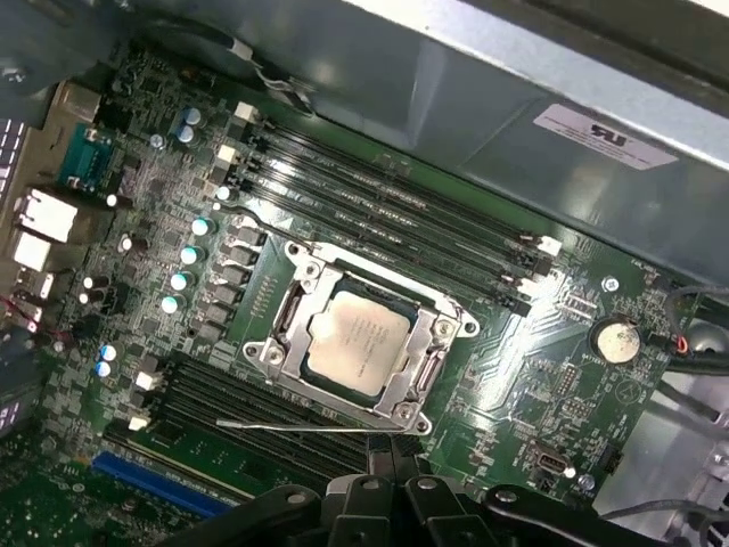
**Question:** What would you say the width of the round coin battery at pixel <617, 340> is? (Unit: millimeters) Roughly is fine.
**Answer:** 22 mm.

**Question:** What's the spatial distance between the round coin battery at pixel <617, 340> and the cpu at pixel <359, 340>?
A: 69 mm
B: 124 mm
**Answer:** B

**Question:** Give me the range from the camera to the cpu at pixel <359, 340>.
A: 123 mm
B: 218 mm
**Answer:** B

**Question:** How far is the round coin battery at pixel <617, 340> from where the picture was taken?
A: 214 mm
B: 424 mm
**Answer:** A

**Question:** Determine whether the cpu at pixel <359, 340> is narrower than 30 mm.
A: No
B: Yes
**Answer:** A

